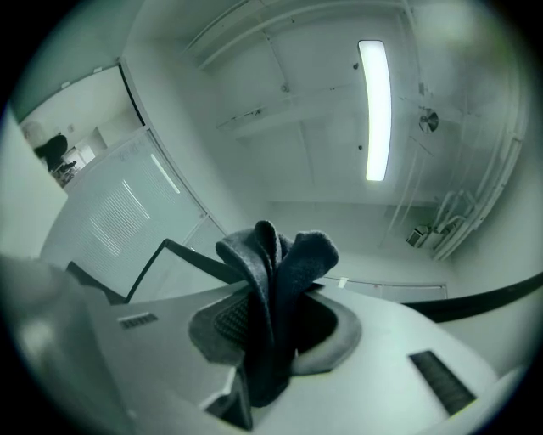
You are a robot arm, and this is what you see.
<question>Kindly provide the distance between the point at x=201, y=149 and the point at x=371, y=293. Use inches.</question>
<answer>121.7in</answer>
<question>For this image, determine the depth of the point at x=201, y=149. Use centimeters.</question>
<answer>145.0cm</answer>
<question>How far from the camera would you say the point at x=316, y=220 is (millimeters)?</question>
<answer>2431mm</answer>
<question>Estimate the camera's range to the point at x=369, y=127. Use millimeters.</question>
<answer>749mm</answer>
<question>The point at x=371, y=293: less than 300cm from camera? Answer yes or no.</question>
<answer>yes</answer>
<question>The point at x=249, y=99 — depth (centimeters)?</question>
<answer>145.4cm</answer>
